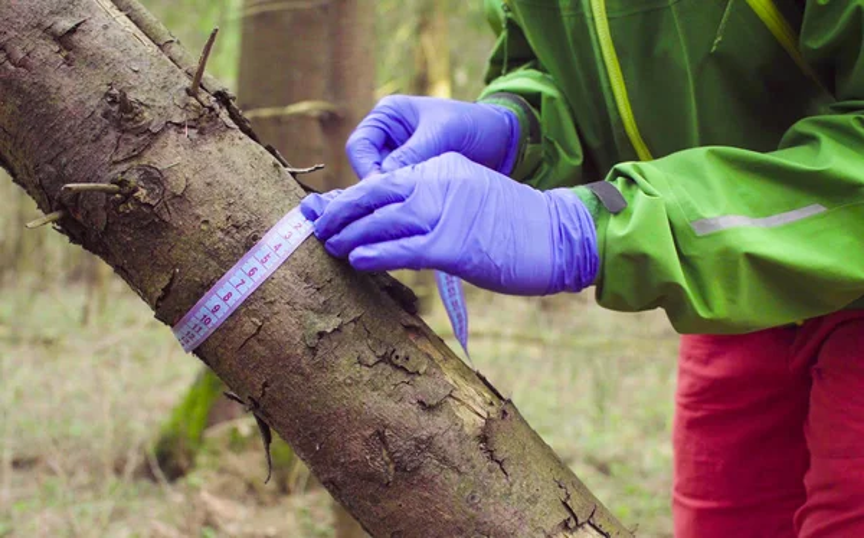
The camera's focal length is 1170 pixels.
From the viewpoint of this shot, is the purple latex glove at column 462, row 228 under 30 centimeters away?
no
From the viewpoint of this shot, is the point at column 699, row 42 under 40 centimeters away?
no
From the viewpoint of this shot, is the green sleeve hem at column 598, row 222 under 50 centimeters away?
no
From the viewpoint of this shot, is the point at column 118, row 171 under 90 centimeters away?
yes
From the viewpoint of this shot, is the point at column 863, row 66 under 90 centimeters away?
yes
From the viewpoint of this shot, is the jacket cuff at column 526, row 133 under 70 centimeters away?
no
